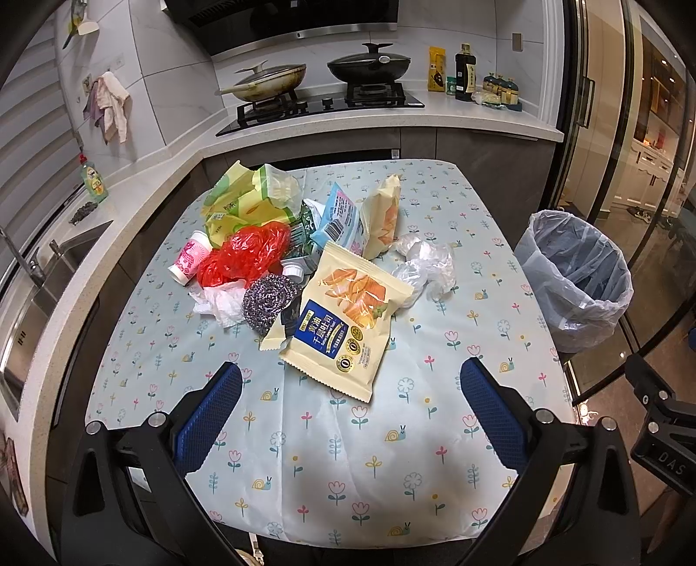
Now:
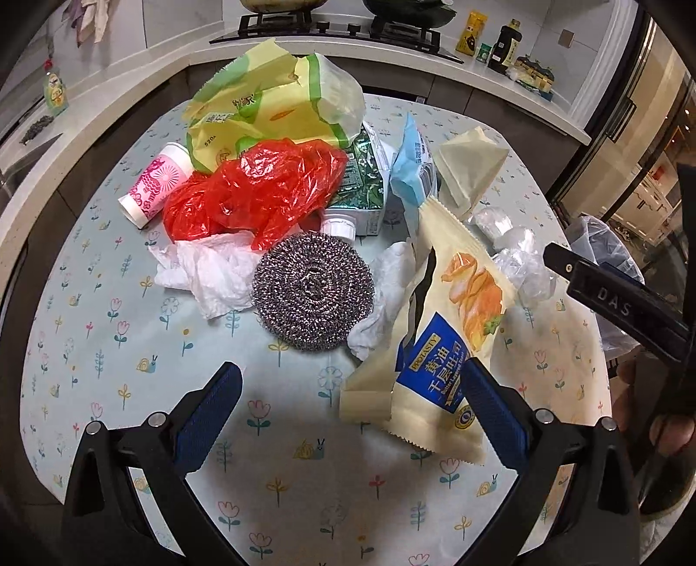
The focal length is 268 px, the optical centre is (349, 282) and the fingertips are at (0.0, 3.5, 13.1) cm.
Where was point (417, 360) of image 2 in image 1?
[302, 325]
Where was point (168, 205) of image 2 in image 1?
[199, 269]
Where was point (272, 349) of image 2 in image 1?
[256, 341]
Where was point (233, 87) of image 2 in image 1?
[224, 195]
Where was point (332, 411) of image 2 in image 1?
[285, 371]
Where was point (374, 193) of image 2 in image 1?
[308, 246]
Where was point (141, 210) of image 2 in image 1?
[184, 274]
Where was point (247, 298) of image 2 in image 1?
[242, 314]
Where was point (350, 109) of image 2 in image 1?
[289, 197]
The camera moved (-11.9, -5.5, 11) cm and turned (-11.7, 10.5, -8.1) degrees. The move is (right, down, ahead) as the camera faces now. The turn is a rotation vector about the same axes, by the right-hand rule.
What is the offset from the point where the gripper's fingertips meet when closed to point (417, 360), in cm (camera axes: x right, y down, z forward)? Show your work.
In image 1: (302, 325)
Lens distortion: small
Corrected for the turn = (302, 325) rotated by (11.7, -10.5, 8.1) degrees = (248, 260)
Parallax in x = 248 - 417 = -169 px
Pixels from centre = 248 - 349 = -101 px
Depth = (focal length × move right - pixels from centre × move ahead) / parallax = (268 × (-11.9) - (-101) × 11) / (-169) = (-3189.2 - (-1111)) / (-169) = -2078.2 / (-169) = 12.3 cm
Right of the camera ≈ 3.3 cm
Down from the camera ≈ 3.8 cm
Offset = (right, down, depth) - fingertips = (3.3, 3.8, 12.3) - (0.0, 3.5, 13.1) = (3.3, 0.3, -0.8) cm
Between the fingers? maybe
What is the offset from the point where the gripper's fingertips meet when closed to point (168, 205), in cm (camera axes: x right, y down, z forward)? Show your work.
In image 1: (199, 269)
Lens distortion: significant, but it mostly cancels in the depth
Corrected for the turn = (199, 269) rotated by (11.7, -10.5, 8.1) degrees = (126, 178)
Parallax in x = 126 - 168 = -42 px
Pixels from centre = 126 - 349 = -223 px
Depth = (focal length × move right - pixels from centre × move ahead) / parallax = (268 × (-11.9) - (-223) × 11) / (-42) = (-3189.2 - (-2453)) / (-42) = -736.2 / (-42) = 17.5 cm
Right of the camera ≈ -14.6 cm
Down from the camera ≈ -6.3 cm
Offset = (right, down, depth) - fingertips = (-14.6, -6.3, 17.5) - (0.0, 3.5, 13.1) = (-14.6, -9.8, 4.4) cm
Between the fingers? no
